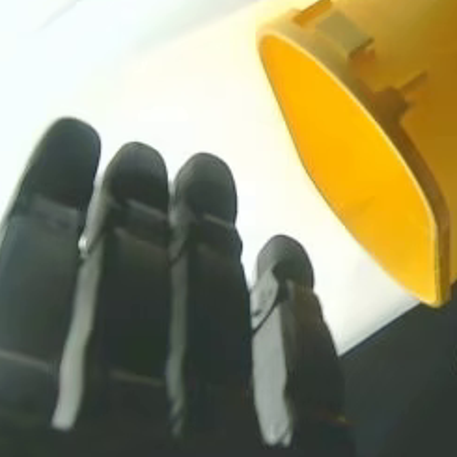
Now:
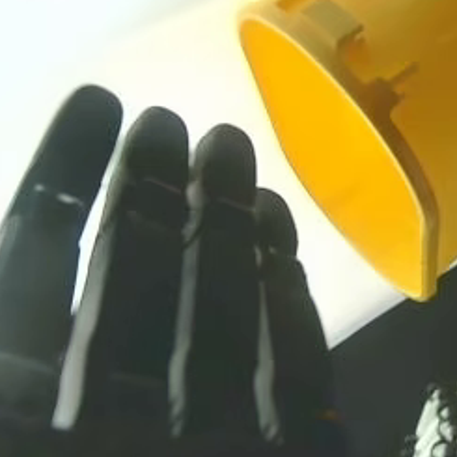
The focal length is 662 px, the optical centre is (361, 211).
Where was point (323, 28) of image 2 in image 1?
[336, 42]
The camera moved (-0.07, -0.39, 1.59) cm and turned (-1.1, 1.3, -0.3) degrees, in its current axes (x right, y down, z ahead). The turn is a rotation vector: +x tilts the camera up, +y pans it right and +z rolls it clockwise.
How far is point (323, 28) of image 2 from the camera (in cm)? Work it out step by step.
Match in image 1: (336, 42)
Lens distortion: small
Without the rotation = (336, 42) rotated by (1.1, -1.3, 0.3) degrees = (322, 28)
Parallax in x = 322 - 323 = -1 px, too small to triangulate
Depth ≈ 28.4 cm
